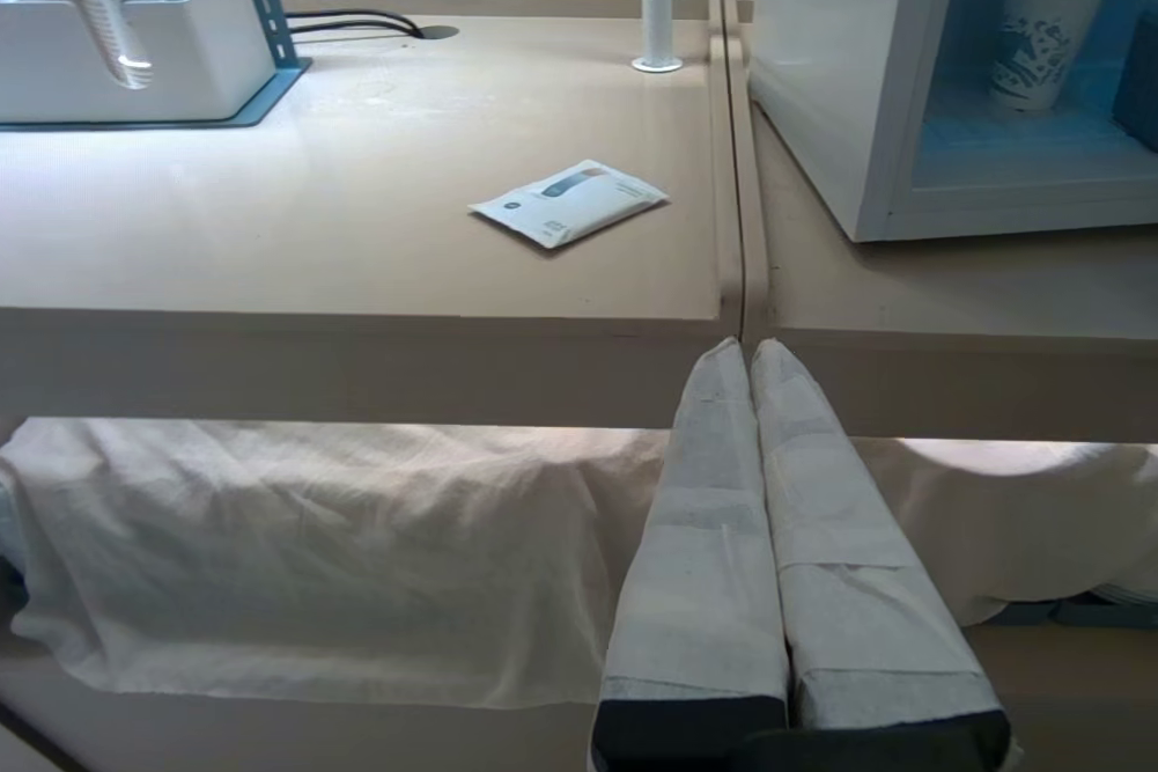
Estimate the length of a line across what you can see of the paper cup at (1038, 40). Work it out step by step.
Real span ≈ 6.0 cm
Endpoints: (998, 33), (1079, 49)
Span in pixels = √((1079 − 998)² + (49 − 33)²) = 83 px
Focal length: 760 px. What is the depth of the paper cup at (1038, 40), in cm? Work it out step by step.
Depth = focal length × real span ÷ span in pixels = 760 × 6.0 ÷ 83 = 54.9 cm
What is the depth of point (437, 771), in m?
0.926
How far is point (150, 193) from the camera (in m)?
0.591
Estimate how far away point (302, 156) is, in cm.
64.6
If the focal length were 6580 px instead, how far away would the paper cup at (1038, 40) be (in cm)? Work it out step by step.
Depth = focal length × real span ÷ span in pixels = 6580 × 6.0 ÷ 83 = 475.7 cm
